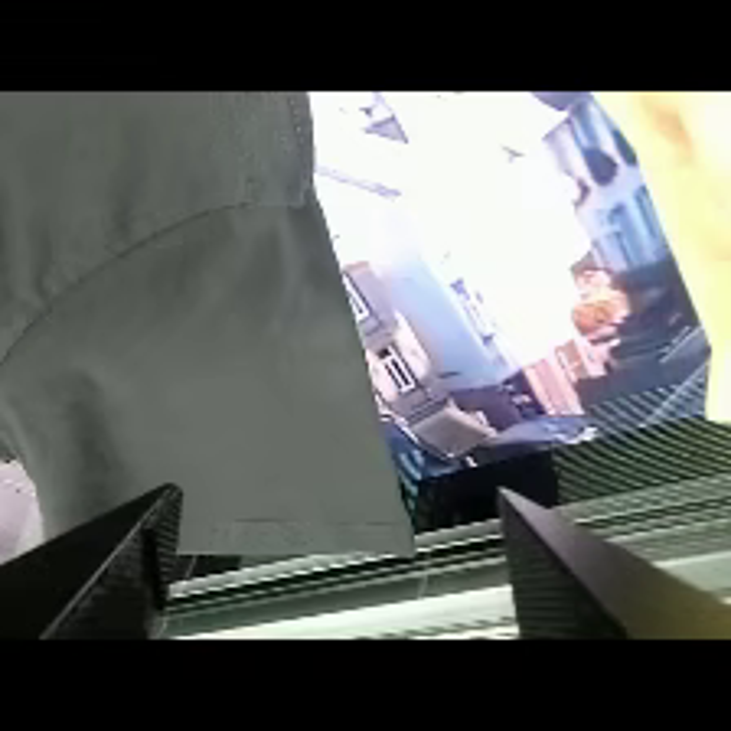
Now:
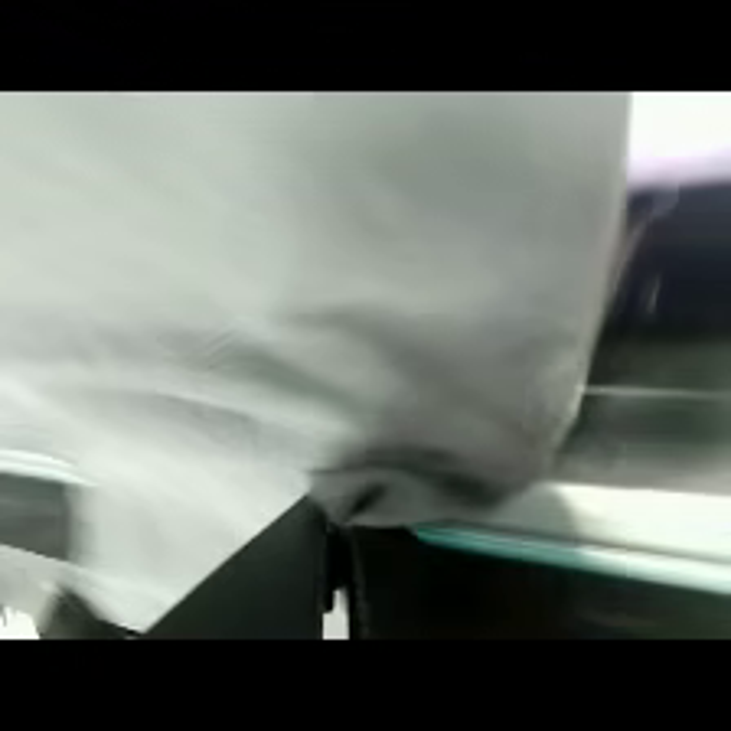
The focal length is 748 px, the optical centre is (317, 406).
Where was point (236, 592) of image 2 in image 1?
on the gripper
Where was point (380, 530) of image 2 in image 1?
on the gripper
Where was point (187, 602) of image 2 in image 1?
on the gripper
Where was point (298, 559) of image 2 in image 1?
on the gripper
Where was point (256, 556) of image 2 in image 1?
on the gripper
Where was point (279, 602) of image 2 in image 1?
on the gripper
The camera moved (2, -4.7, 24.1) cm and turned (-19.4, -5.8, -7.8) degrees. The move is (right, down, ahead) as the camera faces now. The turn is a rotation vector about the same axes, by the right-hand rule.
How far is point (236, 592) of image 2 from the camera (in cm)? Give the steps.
Same point in image 1: it moves with the camera, so can't triangulate
Depth by eye ~ 10.9 cm
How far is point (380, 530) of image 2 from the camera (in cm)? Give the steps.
Same point in image 1: it moves with the camera, so can't triangulate
Depth by eye ~ 14.0 cm
